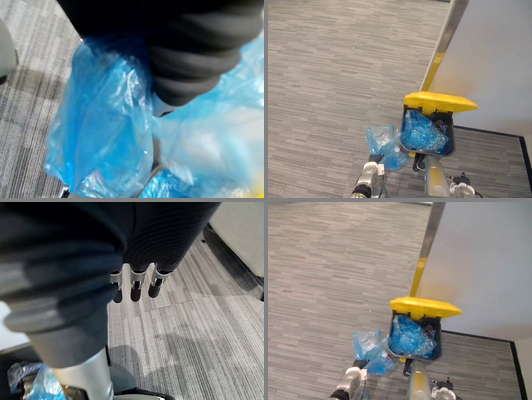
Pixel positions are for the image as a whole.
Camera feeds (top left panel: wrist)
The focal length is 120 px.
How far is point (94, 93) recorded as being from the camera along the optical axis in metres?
0.069

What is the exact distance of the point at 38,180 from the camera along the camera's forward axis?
0.443 meters

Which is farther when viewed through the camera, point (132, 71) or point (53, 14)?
point (53, 14)

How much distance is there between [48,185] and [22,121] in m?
0.248

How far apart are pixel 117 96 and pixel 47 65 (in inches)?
19.88

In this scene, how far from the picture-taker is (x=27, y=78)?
423mm

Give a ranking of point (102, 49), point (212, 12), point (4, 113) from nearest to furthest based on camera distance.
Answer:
point (212, 12), point (102, 49), point (4, 113)

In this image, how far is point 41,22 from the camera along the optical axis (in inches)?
17.02

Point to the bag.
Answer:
[108,136]

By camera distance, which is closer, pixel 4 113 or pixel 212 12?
pixel 212 12

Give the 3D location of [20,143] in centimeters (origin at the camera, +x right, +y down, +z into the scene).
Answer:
(-38.7, 13.5, 41.9)

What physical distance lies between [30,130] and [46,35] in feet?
1.106

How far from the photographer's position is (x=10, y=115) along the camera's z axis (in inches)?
15.98

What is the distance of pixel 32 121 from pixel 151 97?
20.42 inches

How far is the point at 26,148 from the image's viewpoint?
0.426 meters

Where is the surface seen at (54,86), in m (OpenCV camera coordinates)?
(-0.295, -0.061, 0.458)

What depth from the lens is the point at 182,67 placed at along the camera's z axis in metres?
0.051

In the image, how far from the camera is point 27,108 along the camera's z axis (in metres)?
0.425
